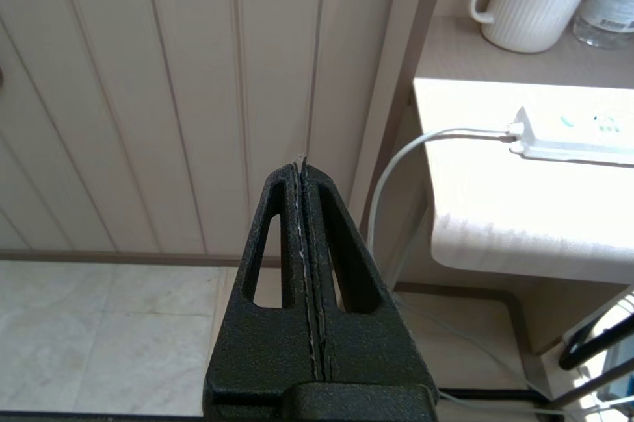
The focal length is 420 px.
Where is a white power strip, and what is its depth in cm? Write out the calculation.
Location: (622, 138)
Edges: (592, 161), (593, 114)
Apparent span = sqrt((593 - 592)^2 + (161 - 114)^2) = 47 px
Actual span: about 4.5 cm
Distance from the camera = focal length * actual span / apparent span = 420 * 4.5 / 47 = 40.2 cm
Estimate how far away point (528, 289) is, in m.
1.036
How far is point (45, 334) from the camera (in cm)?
104.5
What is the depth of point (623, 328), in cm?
75.0
